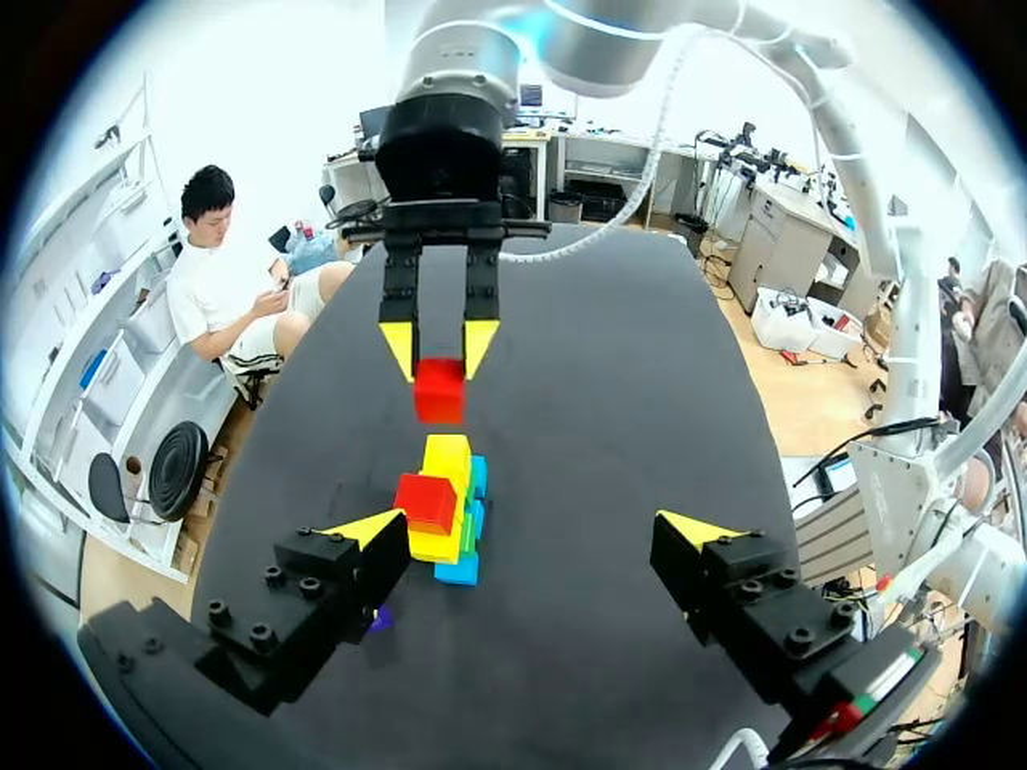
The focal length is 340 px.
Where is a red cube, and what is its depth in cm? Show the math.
Position in the image: (440, 376)
Edge pixels: (436, 421), (440, 359)
Size in the image = √((440 - 436)² + (421 - 359)²) = 62 px
True size ≈ 4.1 cm
Distance = focal length · true size / size in the image = 340 · 4.1 / 62 = 22.5 cm
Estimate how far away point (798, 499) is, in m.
0.72
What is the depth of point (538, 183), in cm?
203.4
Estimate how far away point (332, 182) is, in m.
2.05
